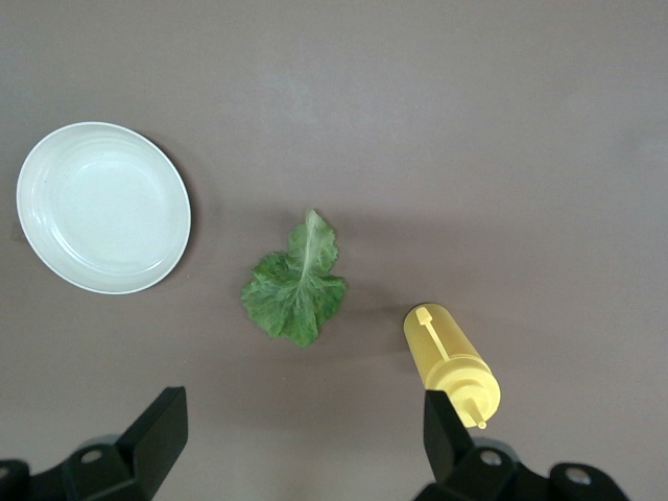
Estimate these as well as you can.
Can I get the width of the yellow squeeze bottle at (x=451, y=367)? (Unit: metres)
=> 0.059 metres or so.
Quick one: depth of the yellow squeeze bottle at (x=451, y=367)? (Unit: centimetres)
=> About 36.0 centimetres from the camera.
